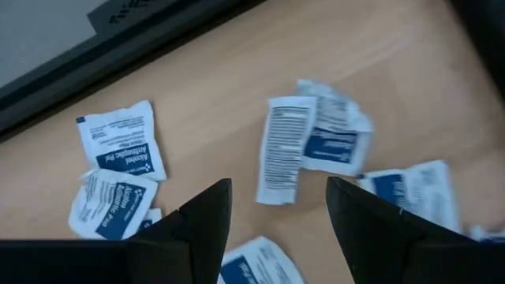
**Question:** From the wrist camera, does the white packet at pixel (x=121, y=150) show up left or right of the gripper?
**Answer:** Left.

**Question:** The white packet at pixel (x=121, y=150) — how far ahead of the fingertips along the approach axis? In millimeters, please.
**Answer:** 52 millimeters.

